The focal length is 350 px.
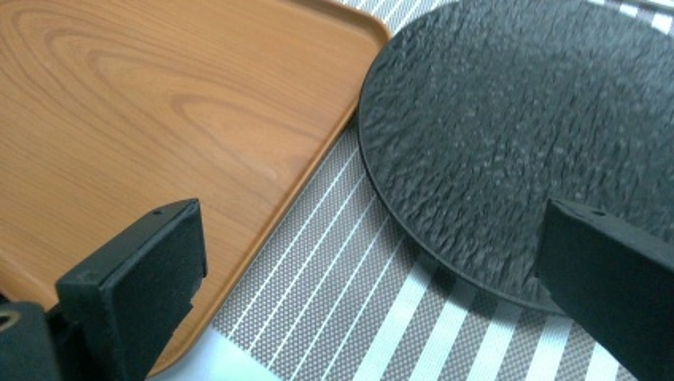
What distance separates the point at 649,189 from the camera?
0.604 ft

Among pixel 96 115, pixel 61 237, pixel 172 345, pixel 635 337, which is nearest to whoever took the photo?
pixel 635 337

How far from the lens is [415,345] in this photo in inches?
6.67

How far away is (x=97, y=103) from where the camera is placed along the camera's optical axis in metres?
0.240

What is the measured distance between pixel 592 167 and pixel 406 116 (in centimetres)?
10.7

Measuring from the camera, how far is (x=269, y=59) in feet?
0.816

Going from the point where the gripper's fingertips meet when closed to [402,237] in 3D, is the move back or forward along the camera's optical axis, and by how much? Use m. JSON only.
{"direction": "forward", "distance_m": 0.080}

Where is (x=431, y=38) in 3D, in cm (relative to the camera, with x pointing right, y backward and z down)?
(6.3, -22.7, -10.0)

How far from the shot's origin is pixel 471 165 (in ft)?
0.639

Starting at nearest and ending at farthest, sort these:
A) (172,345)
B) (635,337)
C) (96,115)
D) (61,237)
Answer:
(635,337) → (172,345) → (61,237) → (96,115)

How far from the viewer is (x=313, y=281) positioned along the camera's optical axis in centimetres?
18.5

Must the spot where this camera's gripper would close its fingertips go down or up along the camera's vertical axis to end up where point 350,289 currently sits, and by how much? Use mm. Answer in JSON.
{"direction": "down", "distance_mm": 46}

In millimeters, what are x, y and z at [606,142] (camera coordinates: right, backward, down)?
(156, -198, -28)

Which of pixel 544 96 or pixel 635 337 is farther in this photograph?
pixel 544 96

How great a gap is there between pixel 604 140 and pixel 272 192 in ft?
0.641

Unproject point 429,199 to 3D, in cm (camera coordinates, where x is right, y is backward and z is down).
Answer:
(5.0, -18.3, 0.5)

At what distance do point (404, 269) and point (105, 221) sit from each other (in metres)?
0.176

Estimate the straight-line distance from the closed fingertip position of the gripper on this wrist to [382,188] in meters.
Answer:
0.071

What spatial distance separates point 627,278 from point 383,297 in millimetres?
124

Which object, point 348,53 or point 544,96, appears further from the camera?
point 348,53

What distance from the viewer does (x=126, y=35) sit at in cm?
26.7

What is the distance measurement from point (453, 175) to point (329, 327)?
4.14 inches

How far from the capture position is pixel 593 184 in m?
0.188

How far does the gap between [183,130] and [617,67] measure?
0.279 meters

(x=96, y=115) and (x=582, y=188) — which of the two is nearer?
(x=582, y=188)

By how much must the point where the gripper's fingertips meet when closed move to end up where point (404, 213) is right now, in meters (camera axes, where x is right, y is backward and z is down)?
(0.026, -0.064, 0.005)

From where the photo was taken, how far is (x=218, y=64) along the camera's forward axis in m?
0.249
